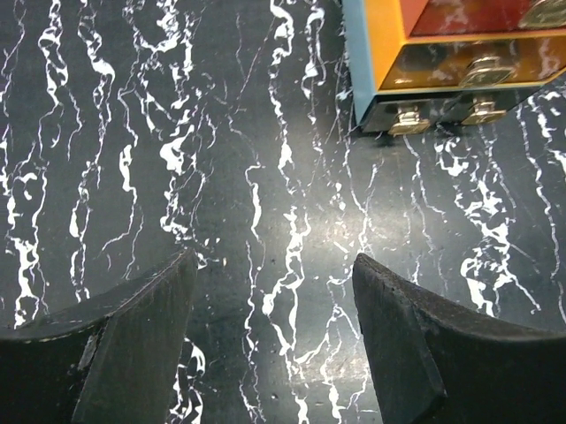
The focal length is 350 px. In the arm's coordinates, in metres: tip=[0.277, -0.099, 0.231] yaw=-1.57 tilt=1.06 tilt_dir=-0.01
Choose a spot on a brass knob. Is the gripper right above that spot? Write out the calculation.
Brass knob: at (539, 15)
Where the gripper would land: (270, 271)
Error right in the image ≈ 0.171 m
Error up in the image ≈ 0.159 m
Image right, in the arm's axes = (cos(yaw), sin(yaw)) = (cos(-1.57), sin(-1.57)) = (0.001, -1.000)
Image up, in the arm's axes = (-sin(yaw), cos(yaw)) = (1.000, 0.001)
Move = error right × image right + error up × image up = 0.171 × (0.001, -1.000) + 0.159 × (1.000, 0.001) = (0.159, -0.171) m
New position = tip + move = (0.277, -0.099) + (0.159, -0.171) = (0.436, -0.270) m
Length of the move = √(0.159² + (-0.171)²) = 0.233 m
Lined up (within 0.02 m)? 0.233 ≥ 0.02, so no
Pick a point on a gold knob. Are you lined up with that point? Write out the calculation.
Gold knob: at (486, 71)
Where the gripper would land: (270, 271)
Error right in the image ≈ 0.167 m
Error up in the image ≈ 0.152 m
Image right, in the arm's axes = (cos(yaw), sin(yaw)) = (cos(-1.57), sin(-1.57)) = (0.001, -1.000)
Image up, in the arm's axes = (-sin(yaw), cos(yaw)) = (1.000, 0.001)
Move = error right × image right + error up × image up = 0.167 × (0.001, -1.000) + 0.152 × (1.000, 0.001) = (0.152, -0.167) m
New position = tip + move = (0.277, -0.099) + (0.152, -0.167) = (0.429, -0.266) m
Length of the move = √(0.152² + (-0.167)²) = 0.226 m
Lined up (within 0.02 m)? 0.226 ≥ 0.02, so no
